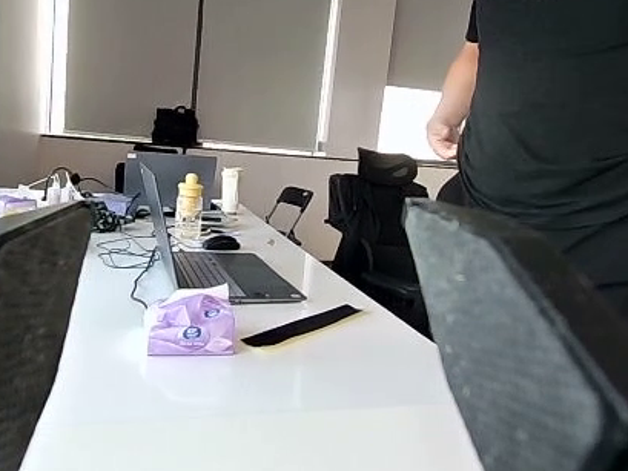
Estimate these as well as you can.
Would a person facing the camera need to reach to their right to get the mouse?
Yes

Suppose a depth sensor read the mouse as exactly as far away as the purple packet @ (191, 322), and the reading for the purple packet @ (191, 322) was accurate. Was the reading for the mouse too low or too high?
Too low

If I flick the mouse sideways toward whichever left-or-right border of the image is closest, does it go right or left?
Left

If this photo were flipped upside down, would the purple packet @ (191, 322) appear above the mouse?
Yes

Is the claim 'the purple packet @ (191, 322) is nearer the camera than the mouse' false?
No

